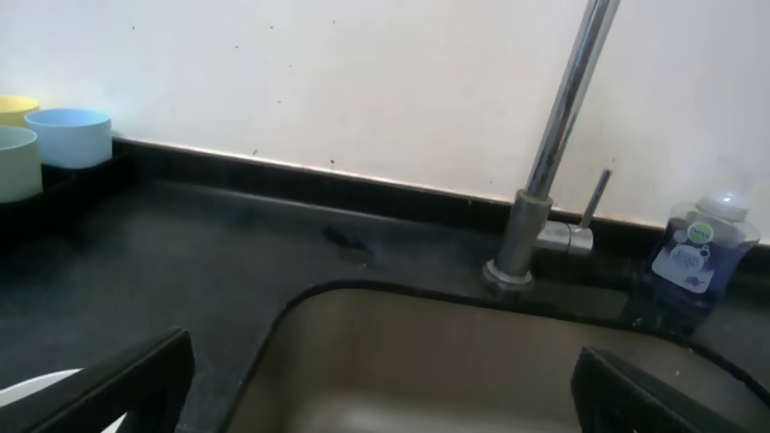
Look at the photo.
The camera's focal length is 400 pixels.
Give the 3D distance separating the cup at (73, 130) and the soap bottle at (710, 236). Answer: Straight line: 67.6 centimetres.
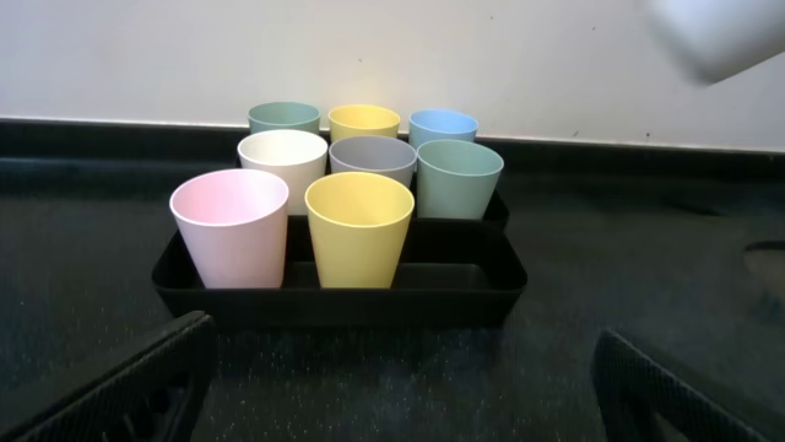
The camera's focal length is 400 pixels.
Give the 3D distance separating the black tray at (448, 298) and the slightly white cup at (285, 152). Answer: Straight line: 19.9 centimetres.
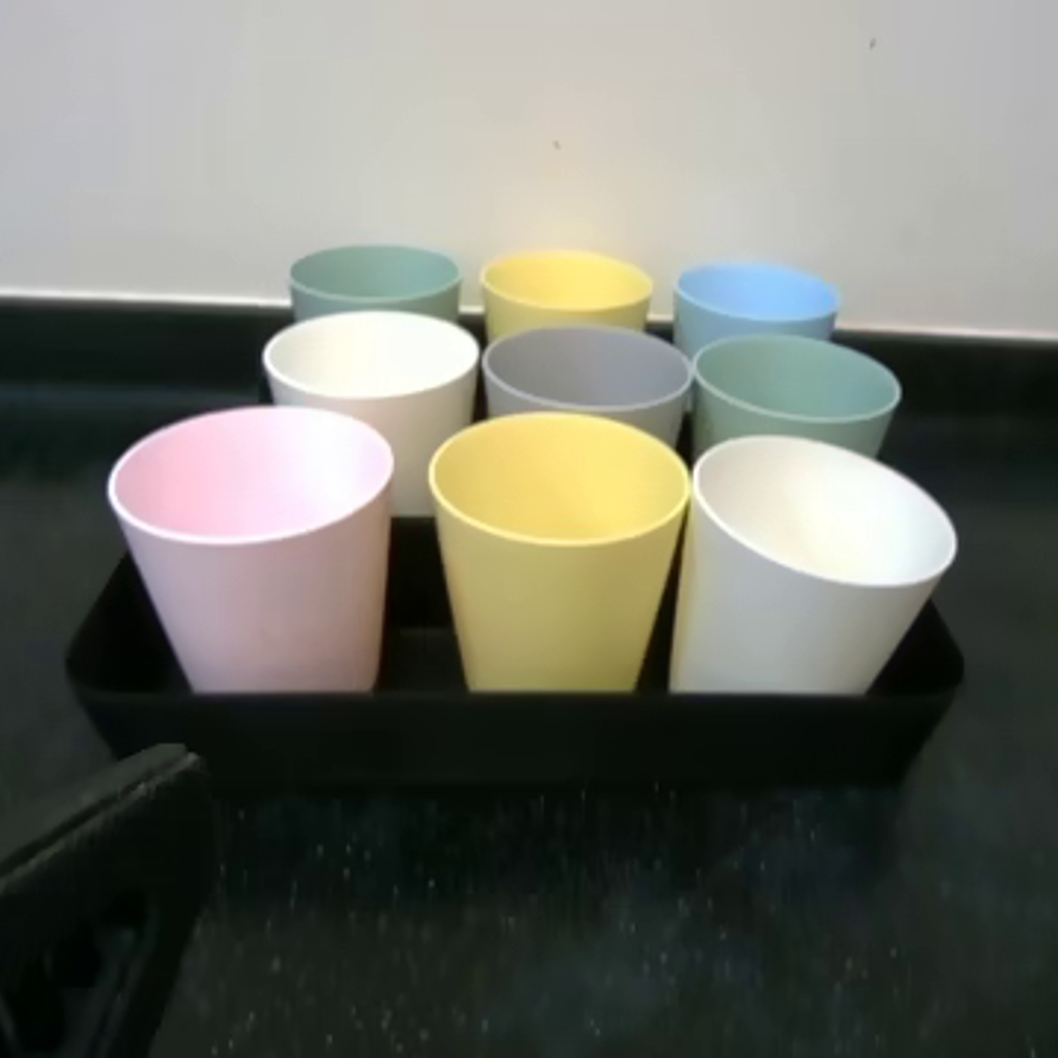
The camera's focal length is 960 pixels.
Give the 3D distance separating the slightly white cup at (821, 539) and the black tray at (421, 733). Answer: Straight line: 13.7 centimetres.
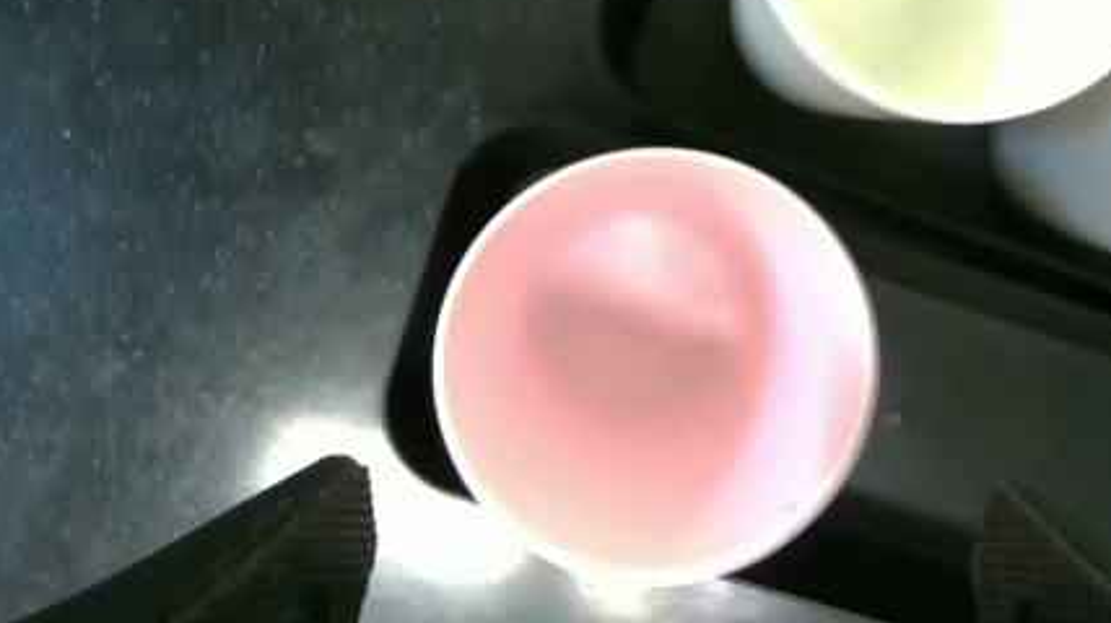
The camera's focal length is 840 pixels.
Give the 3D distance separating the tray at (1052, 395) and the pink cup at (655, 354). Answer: Straight line: 14.3 centimetres.
